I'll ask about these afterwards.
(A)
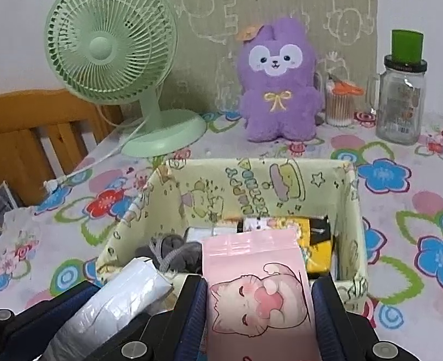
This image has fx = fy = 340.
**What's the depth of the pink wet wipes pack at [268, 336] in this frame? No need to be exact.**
0.10 m

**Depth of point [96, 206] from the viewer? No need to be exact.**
0.48 m

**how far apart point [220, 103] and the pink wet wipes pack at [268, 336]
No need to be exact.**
0.63 m

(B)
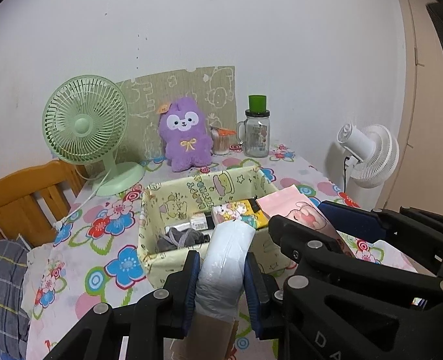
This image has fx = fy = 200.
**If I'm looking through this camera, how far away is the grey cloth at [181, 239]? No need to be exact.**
0.23 m

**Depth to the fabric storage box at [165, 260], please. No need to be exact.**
0.18 m

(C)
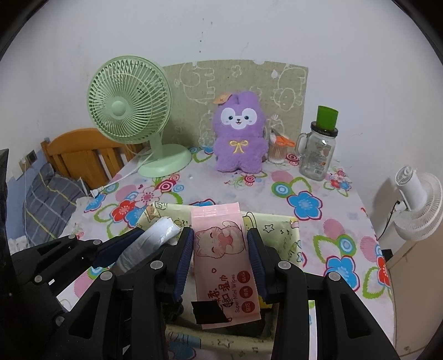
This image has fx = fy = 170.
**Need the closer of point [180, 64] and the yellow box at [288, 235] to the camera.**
the yellow box at [288, 235]

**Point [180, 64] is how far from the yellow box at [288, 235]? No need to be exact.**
0.51 m

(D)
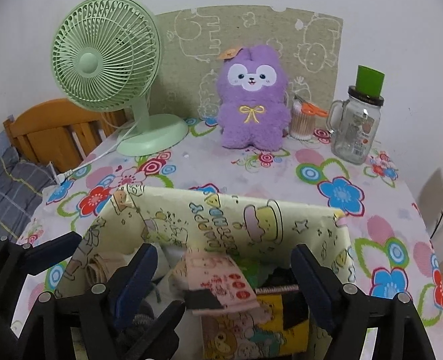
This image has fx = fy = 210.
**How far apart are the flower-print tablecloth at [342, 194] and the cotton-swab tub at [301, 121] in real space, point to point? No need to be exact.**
0.18 m

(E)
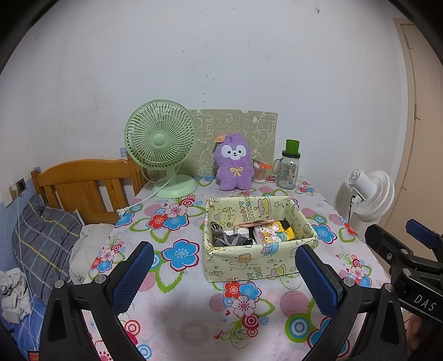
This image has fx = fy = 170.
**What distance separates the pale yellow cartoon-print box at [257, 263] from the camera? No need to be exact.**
0.26 m

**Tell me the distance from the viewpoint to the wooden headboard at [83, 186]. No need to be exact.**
0.67 m

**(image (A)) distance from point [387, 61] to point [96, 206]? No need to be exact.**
0.50 m

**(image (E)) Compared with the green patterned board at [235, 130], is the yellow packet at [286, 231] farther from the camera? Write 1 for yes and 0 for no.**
0

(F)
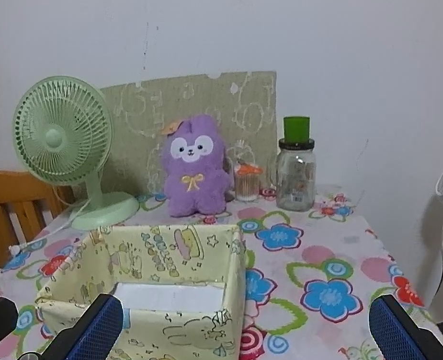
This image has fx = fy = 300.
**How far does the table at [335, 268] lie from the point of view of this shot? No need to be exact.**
0.39 m

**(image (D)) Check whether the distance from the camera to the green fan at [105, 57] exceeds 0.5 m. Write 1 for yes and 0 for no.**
0

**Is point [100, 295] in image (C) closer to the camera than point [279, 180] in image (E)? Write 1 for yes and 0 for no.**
1

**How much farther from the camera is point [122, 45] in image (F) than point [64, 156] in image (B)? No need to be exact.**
0.26 m

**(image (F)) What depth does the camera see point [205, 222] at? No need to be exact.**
0.58 m

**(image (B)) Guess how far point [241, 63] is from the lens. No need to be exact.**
0.58 m

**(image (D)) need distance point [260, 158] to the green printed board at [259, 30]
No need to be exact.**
0.28 m

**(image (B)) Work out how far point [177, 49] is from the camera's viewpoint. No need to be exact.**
0.51 m

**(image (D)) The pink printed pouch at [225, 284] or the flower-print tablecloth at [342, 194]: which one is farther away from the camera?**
the flower-print tablecloth

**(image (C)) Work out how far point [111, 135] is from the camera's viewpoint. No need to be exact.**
0.34 m

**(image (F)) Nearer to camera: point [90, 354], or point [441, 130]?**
point [90, 354]

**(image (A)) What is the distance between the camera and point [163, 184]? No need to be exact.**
0.34 m

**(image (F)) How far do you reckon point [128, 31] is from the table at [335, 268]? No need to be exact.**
0.66 m

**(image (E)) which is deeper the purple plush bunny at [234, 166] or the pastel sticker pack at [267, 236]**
the purple plush bunny

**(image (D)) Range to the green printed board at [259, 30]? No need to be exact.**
0.35 m

